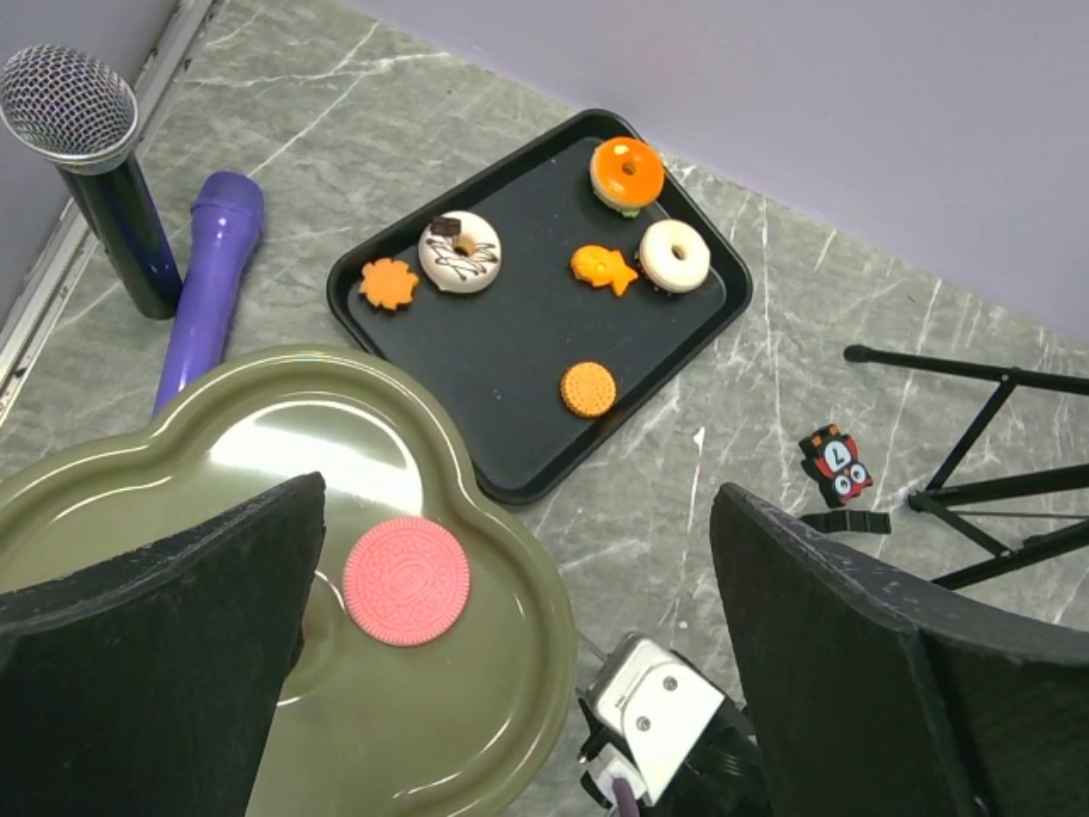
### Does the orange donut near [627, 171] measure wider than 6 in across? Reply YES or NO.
NO

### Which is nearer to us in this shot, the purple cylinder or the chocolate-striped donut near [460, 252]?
the purple cylinder

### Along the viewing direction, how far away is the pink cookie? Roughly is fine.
9 in

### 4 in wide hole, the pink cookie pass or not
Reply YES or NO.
YES

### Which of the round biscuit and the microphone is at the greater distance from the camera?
the round biscuit

